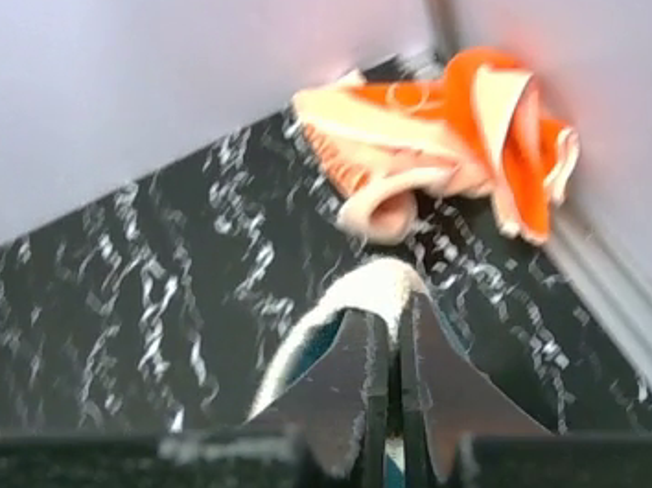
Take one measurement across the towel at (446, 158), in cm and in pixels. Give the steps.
Actual span ≈ 26.3 cm
Opposite edges: (332, 183), (573, 131)
Span in the image = sqrt((573 - 332)^2 + (183 - 131)^2) = 247 px
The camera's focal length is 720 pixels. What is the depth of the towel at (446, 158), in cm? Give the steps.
Depth = focal length * actual span / span in the image = 720 * 26.3 / 247 = 76.7 cm
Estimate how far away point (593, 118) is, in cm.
63.7
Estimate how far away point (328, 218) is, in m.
0.776
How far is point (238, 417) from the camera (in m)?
0.655
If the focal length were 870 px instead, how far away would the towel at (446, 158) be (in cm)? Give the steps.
Depth = focal length * actual span / span in the image = 870 * 26.3 / 247 = 92.6 cm
